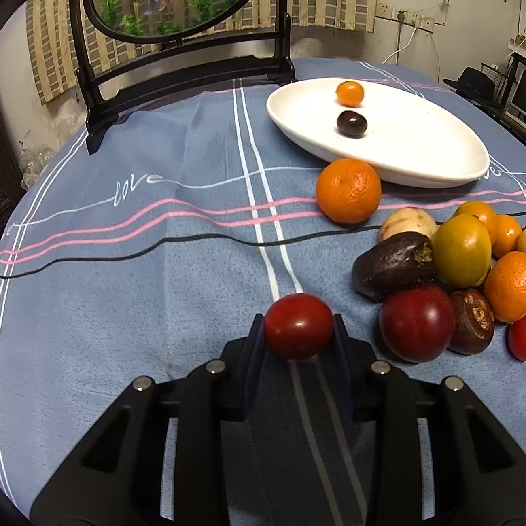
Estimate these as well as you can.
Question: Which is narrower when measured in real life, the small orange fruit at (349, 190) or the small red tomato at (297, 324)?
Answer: small red tomato

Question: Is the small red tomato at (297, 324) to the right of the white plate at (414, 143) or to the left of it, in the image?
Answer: left

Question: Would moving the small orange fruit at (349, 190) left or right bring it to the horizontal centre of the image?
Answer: left

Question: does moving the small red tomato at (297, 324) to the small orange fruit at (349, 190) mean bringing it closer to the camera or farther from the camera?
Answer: farther

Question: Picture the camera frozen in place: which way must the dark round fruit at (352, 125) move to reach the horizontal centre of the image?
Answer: left

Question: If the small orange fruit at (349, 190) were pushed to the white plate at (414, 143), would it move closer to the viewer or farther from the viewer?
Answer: farther

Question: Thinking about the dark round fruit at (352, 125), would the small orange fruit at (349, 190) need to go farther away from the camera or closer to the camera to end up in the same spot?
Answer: farther

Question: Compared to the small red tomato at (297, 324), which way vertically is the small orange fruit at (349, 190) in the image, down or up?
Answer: up

